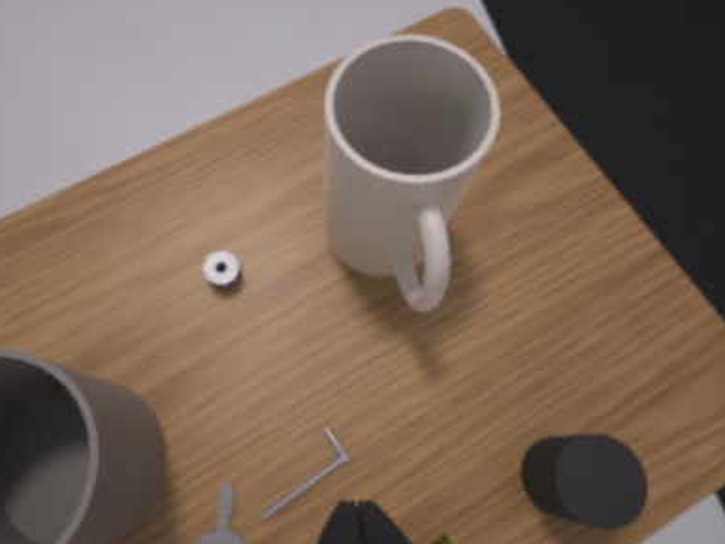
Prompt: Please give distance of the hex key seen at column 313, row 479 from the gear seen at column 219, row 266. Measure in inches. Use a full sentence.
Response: The estimated distance from the gear seen at column 219, row 266 to the hex key seen at column 313, row 479 is 5.0 inches.

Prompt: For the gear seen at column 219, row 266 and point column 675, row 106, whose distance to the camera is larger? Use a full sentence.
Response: Of the two, the gear seen at column 219, row 266 and point column 675, row 106, the farther is point column 675, row 106.

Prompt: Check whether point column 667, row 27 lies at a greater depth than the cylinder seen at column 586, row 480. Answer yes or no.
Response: yes

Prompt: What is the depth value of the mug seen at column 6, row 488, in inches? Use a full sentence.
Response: Looking through the camera, the mug seen at column 6, row 488 is about 9.0 inches away.

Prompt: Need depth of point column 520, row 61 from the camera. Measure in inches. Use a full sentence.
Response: The distance from the camera to point column 520, row 61 is 53.0 inches.

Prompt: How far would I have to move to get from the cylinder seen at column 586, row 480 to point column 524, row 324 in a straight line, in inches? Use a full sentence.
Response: As the crow flies, the cylinder seen at column 586, row 480 to point column 524, row 324 is 3.6 inches.

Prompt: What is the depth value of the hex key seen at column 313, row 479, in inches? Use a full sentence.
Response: The camera depth at the hex key seen at column 313, row 479 is 9.7 inches.

